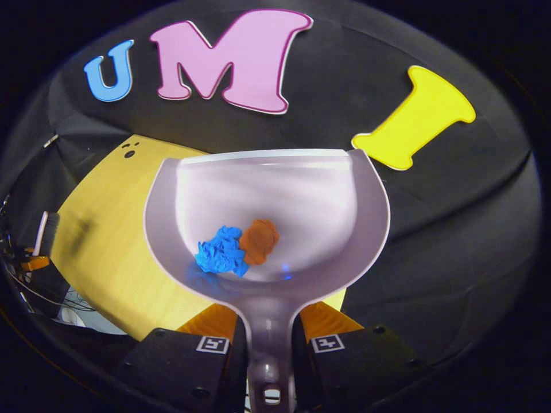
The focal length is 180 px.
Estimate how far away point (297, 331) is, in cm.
7.9
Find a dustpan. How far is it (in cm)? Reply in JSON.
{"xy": [266, 201], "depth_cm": 16.2}
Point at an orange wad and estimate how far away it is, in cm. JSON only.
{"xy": [259, 241], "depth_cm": 14.9}
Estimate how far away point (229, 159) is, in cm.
16.9
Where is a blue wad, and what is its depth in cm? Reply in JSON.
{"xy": [220, 255], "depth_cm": 14.3}
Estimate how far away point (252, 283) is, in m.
0.138
